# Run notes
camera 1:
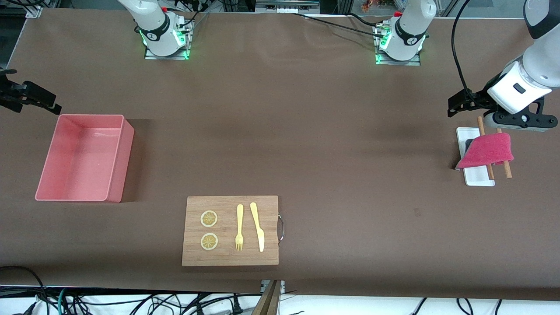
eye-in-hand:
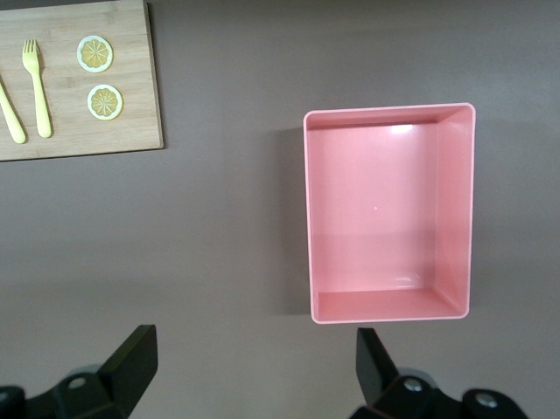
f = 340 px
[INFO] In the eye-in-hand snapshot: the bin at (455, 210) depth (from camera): 0.533 metres
